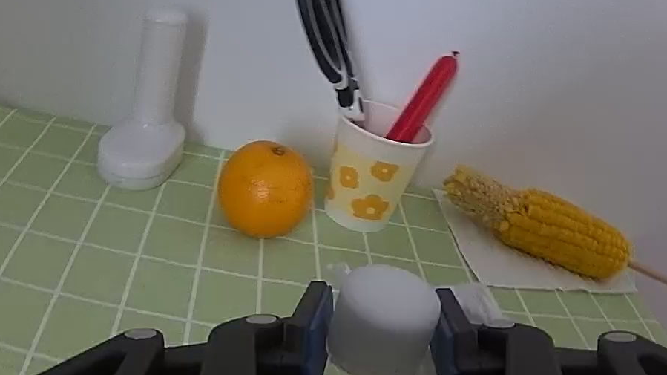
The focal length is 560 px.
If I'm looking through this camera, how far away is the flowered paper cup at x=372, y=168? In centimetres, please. 39.3 centimetres
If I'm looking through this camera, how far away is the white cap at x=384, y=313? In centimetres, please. 12.0 centimetres
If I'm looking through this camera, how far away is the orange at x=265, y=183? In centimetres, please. 35.0 centimetres
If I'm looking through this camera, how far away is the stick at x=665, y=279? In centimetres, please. 61.0 centimetres
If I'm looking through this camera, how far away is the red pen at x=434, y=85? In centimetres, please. 42.2 centimetres
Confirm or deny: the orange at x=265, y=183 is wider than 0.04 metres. Yep
